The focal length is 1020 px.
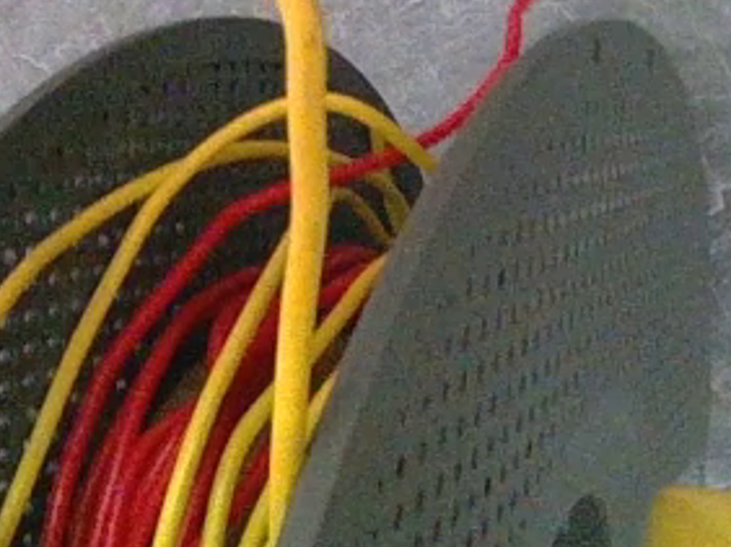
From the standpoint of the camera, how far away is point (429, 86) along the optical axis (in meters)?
0.28

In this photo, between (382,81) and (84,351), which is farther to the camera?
(382,81)

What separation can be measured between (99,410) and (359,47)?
165 mm

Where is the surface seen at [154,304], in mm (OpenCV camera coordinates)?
(-31, 4, 148)

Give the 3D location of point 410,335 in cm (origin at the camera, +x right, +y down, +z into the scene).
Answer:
(0.4, 0.6, 9.6)

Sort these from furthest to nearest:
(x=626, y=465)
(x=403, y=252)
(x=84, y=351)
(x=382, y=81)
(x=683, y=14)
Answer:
1. (x=382, y=81)
2. (x=683, y=14)
3. (x=626, y=465)
4. (x=84, y=351)
5. (x=403, y=252)

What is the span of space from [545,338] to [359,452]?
0.05 metres

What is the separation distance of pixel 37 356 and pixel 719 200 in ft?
0.57

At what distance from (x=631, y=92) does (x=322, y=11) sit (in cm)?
14.6

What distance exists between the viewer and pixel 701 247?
21.1 cm

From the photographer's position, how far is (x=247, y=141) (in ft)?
0.51

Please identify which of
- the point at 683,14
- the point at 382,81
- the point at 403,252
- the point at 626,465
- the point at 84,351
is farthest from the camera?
the point at 382,81

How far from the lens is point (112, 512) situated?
0.14 m

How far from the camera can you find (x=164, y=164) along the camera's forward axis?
0.489 ft

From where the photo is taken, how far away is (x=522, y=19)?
25.8 cm

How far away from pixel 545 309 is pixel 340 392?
1.80 inches

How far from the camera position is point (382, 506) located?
0.09 metres

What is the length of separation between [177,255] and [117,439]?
2.8 centimetres

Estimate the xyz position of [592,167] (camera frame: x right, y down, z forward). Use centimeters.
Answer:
(3.1, -1.5, 14.1)

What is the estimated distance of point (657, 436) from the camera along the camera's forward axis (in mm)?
188

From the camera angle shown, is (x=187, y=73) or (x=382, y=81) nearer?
(x=187, y=73)

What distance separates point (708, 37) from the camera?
0.782 ft
